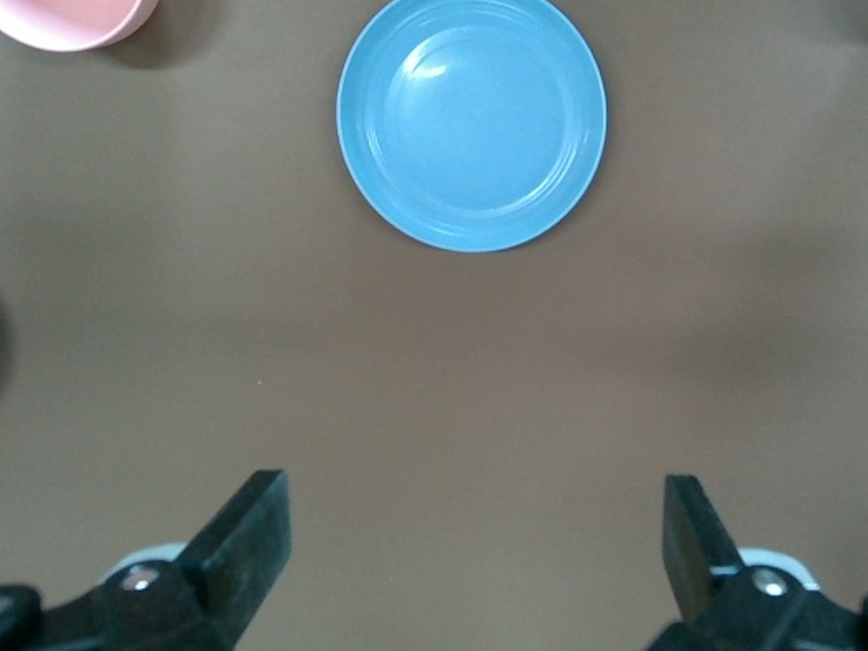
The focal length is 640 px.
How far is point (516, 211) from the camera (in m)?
0.503
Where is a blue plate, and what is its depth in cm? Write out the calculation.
Position in the image: (471, 94)
Edge pixels: (338, 114), (605, 114)
Span in the image = 605 - 338 = 267 px
Physical span ≈ 20.1 cm
Depth = focal length · physical span / span in the image = 640 · 20.1 / 267 = 48.2 cm
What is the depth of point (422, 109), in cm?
48.8
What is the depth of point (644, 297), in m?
0.524
